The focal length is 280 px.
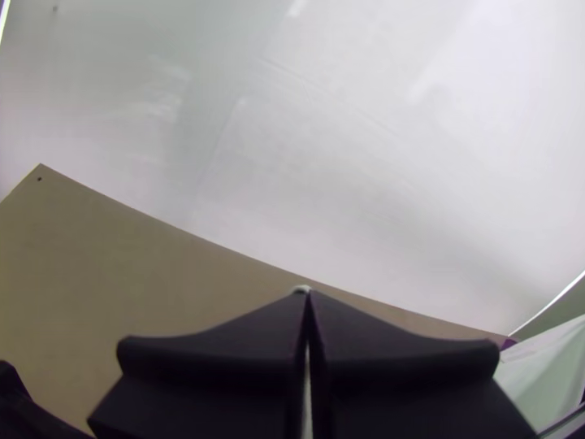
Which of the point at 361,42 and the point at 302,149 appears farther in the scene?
the point at 302,149

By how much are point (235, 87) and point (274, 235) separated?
0.258 meters

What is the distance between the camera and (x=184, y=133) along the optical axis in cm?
38.0

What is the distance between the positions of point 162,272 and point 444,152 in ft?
1.405

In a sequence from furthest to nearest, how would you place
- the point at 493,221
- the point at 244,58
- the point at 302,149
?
the point at 493,221
the point at 302,149
the point at 244,58

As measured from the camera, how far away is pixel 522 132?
357mm

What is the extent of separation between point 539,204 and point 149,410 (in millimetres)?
717

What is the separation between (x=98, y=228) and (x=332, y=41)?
0.360m

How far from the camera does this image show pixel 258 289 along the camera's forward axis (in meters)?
0.328

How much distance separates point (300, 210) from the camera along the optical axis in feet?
1.514

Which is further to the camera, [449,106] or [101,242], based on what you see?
[449,106]

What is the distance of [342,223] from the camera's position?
18.75 inches

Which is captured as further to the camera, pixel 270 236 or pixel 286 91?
pixel 270 236

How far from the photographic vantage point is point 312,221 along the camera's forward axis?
1.559 ft

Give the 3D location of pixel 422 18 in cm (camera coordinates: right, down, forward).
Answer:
(16.6, -26.7, 26.9)

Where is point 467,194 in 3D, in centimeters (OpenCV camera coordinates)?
(31.8, -4.7, 43.9)

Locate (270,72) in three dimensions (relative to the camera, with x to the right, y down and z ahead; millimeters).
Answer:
(-31, -190, 328)

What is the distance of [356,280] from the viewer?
0.562 meters

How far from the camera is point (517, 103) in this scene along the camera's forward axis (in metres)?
0.330

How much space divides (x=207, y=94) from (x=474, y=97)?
1.286 ft

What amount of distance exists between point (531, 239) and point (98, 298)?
84.8cm

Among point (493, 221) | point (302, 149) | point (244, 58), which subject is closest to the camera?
point (244, 58)

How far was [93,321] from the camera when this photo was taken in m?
0.198
